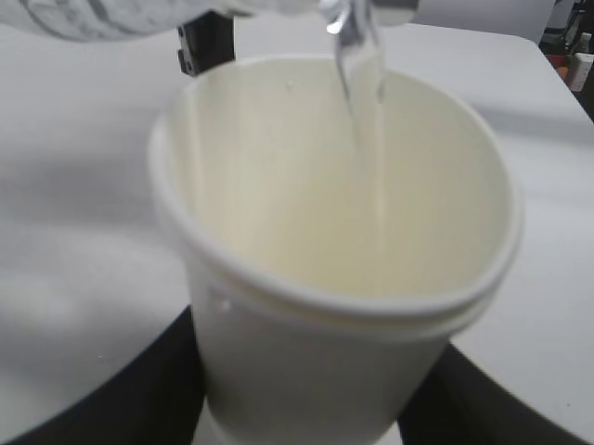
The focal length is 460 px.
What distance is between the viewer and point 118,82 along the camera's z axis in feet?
1.113

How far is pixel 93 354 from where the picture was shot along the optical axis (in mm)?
152

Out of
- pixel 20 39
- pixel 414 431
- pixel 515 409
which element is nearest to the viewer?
pixel 515 409

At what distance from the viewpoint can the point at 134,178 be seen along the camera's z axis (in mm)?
240

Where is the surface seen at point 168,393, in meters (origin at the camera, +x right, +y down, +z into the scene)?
(-0.023, 0.034, 0.083)

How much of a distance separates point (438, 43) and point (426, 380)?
0.457 meters

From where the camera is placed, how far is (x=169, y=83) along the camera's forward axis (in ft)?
1.133

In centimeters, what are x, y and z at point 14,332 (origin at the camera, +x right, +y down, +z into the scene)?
(-9.6, 4.3, 15.7)

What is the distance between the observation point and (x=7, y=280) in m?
0.176

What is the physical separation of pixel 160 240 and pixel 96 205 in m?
0.042

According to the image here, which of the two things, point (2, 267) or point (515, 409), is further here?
point (2, 267)

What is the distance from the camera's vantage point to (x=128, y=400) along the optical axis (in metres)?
0.076

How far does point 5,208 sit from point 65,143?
0.063 meters

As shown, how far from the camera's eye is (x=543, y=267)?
0.679 feet

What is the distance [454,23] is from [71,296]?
0.511 metres

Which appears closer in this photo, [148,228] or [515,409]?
[515,409]

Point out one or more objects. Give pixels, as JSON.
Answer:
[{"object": "thin stream", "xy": [357, 83]}]

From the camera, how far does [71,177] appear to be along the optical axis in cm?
23.6
